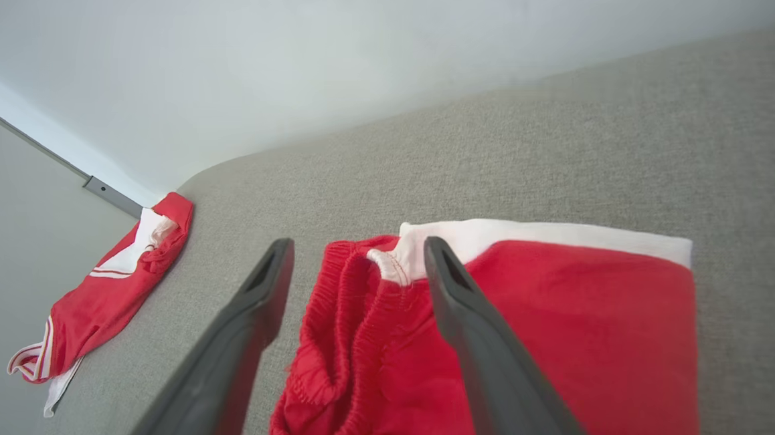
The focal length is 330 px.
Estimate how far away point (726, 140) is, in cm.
15.2
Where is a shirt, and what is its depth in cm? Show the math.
Position in the image: (110, 286)
Opposite edges: (33, 383), (186, 198)
Span in pixels = √((186 - 33)² + (383 - 198)²) = 240 px
Physical span ≈ 29.0 cm
Distance = focal length × physical span / span in pixels = 330 × 29.0 / 240 = 39.9 cm
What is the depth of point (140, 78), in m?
0.59
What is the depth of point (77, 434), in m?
0.32
